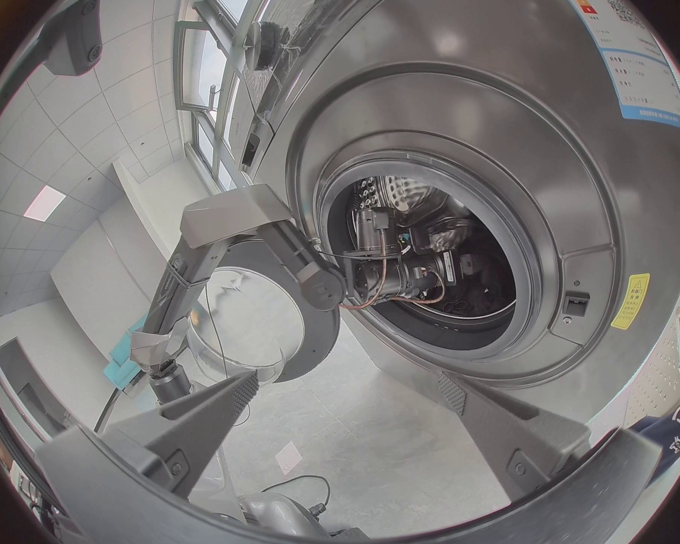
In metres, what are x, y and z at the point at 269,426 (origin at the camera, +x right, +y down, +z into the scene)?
(-0.294, 0.636, 0.645)

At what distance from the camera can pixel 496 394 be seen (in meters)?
0.06

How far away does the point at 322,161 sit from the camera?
21.6 cm

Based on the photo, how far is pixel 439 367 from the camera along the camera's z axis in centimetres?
32.0

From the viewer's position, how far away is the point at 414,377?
443 millimetres

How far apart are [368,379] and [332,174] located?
2.220 ft

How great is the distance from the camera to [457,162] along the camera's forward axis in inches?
4.59

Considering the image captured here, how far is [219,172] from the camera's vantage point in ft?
9.76

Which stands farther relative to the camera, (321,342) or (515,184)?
(321,342)

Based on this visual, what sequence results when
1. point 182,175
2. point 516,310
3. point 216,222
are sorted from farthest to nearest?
point 182,175, point 216,222, point 516,310

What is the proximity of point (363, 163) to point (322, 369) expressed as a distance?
832 millimetres

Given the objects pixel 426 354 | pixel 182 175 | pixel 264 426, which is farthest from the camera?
pixel 182 175

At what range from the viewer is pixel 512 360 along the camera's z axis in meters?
0.17

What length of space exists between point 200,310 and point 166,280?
171 millimetres

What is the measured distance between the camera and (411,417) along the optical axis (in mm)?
461

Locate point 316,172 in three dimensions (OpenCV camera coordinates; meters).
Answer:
(-0.031, -0.129, 0.236)

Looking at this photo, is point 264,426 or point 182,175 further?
point 182,175

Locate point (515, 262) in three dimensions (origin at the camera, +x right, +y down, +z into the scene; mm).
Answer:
(140, -9, 123)

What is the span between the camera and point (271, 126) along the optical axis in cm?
21.4

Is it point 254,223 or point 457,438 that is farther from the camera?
point 457,438

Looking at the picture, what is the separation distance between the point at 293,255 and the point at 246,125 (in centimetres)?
22.4

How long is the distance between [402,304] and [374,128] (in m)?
0.33

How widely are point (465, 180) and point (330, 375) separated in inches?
31.99
